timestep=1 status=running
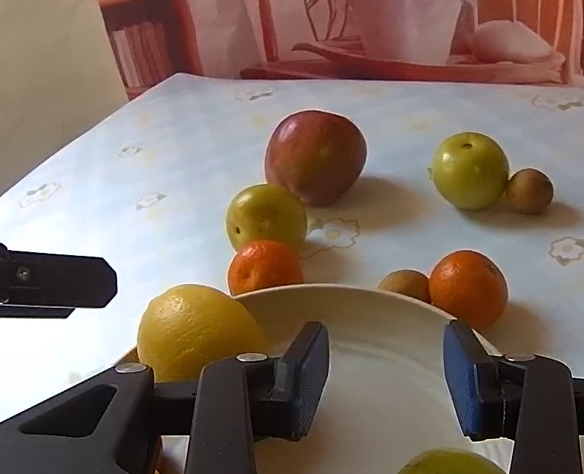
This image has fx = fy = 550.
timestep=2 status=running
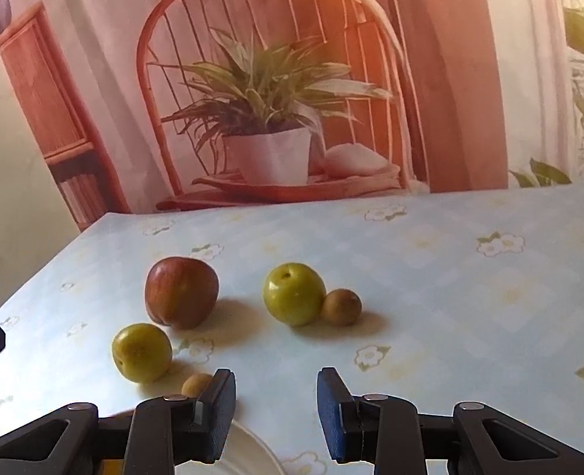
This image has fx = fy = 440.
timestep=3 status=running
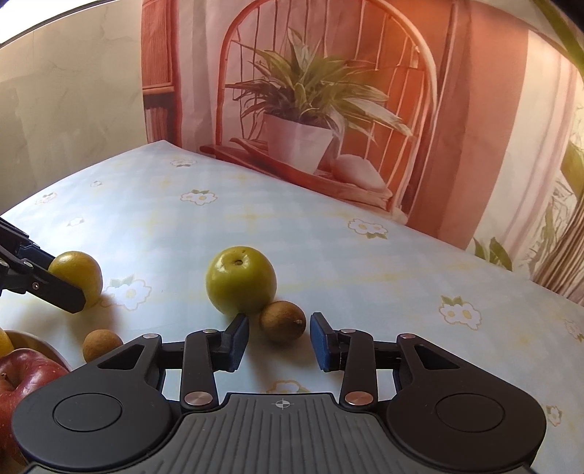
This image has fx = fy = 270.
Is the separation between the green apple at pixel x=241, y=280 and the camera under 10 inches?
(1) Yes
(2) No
(1)
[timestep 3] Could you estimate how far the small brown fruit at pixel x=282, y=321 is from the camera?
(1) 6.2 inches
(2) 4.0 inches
(1)
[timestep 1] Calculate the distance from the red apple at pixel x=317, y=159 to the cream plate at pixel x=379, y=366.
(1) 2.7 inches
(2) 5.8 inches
(2)
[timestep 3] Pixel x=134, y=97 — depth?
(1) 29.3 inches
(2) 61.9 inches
(1)
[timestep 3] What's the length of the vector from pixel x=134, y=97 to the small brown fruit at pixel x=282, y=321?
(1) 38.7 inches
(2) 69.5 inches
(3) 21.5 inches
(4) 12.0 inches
(1)
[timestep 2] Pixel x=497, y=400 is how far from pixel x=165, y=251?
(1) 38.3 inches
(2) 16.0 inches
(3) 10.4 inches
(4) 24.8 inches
(2)
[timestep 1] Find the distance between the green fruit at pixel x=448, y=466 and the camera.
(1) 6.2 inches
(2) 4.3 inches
(1)
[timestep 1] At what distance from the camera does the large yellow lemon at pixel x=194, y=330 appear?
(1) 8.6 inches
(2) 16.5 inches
(1)
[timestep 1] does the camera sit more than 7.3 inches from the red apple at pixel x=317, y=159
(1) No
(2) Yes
(2)
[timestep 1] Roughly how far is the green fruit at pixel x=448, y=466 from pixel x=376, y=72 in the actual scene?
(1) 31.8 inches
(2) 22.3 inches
(2)
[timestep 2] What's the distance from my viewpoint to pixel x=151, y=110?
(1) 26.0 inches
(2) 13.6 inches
(1)
